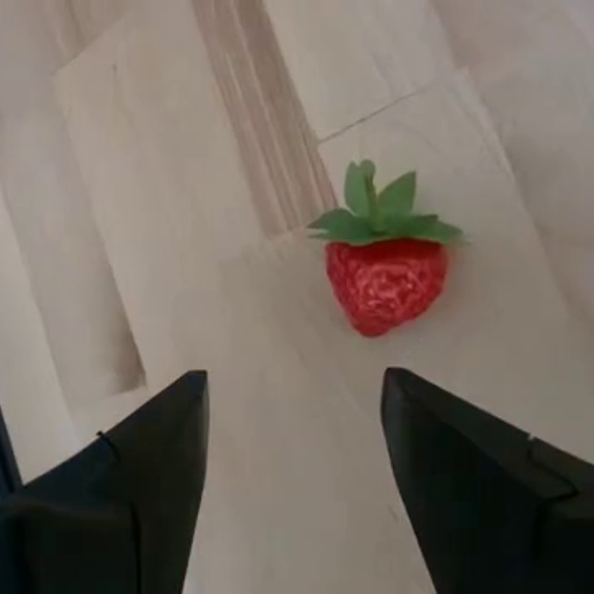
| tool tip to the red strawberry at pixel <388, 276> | 0.04 metres |
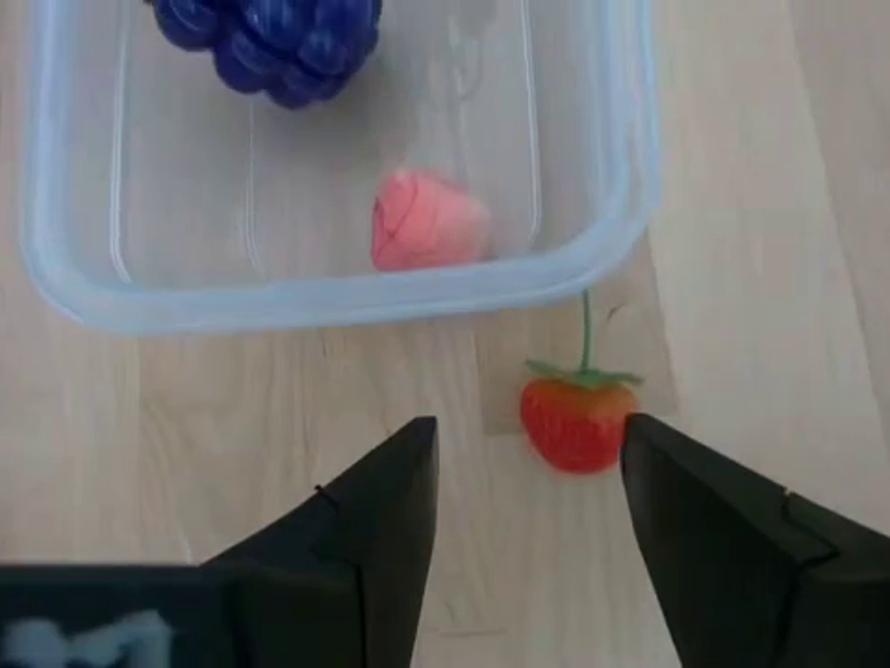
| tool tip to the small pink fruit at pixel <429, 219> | 0.05 metres |
